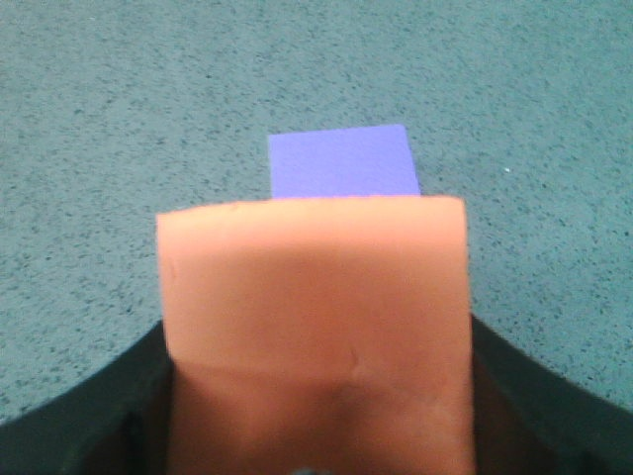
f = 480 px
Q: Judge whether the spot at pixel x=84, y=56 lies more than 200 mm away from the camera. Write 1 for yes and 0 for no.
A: 1
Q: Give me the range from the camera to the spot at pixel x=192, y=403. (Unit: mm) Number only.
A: 87
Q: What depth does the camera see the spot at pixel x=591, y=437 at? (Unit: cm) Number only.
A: 6.5
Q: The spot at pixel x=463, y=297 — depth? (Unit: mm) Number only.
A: 88
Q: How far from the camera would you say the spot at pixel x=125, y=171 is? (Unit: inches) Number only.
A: 10.9
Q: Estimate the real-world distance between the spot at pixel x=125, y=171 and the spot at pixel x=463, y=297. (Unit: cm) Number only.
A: 23.6
